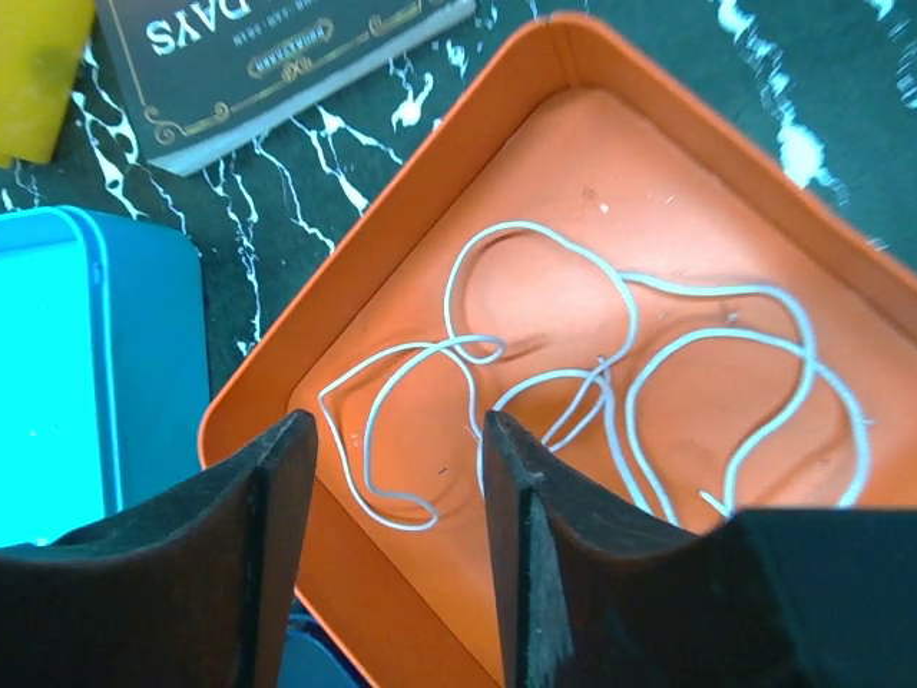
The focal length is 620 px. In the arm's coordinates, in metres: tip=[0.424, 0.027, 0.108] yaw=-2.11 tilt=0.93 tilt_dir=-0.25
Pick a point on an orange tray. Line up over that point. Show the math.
Orange tray: pixel (576, 144)
Going straight down, the gripper lands at: (488, 398)
Error right in the picture ≈ 0.034 m
Error up in the picture ≈ 0.090 m
Picture right, in the arm's axes = (cos(yaw), sin(yaw)) = (cos(-2.11), sin(-2.11)) = (-0.513, -0.858)
Picture up, in the arm's axes = (-sin(yaw), cos(yaw)) = (0.858, -0.513)
Move = error right · picture right + error up · picture up = 0.034 · (-0.513, -0.858) + 0.090 · (0.858, -0.513) = (0.060, -0.075) m
New position = tip + move = (0.424, 0.027) + (0.060, -0.075) = (0.484, -0.048) m
Length of the move = √(0.060² + (-0.075)²) = 0.096 m
Lined up already (within 0.02 m)? 0.096 ≥ 0.02, so no
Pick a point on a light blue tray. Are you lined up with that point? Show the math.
Light blue tray: pixel (15, 354)
Going straight down, the gripper lands at: (488, 398)
Error right in the picture ≈ -0.248 m
Error up in the picture ≈ 0.018 m
Picture right, in the arm's axes = (cos(yaw), sin(yaw)) = (cos(-2.11), sin(-2.11)) = (-0.513, -0.858)
Picture up, in the arm's axes = (-sin(yaw), cos(yaw)) = (0.858, -0.513)
Move = error right · picture right + error up · picture up = -0.248 · (-0.513, -0.858) + 0.018 · (0.858, -0.513) = (0.143, 0.204) m
New position = tip + move = (0.424, 0.027) + (0.143, 0.204) = (0.567, 0.231) m
Length of the move = √(0.143² + 0.204²) = 0.249 m
Lined up (within 0.02 m)? 0.249 ≥ 0.02, so no
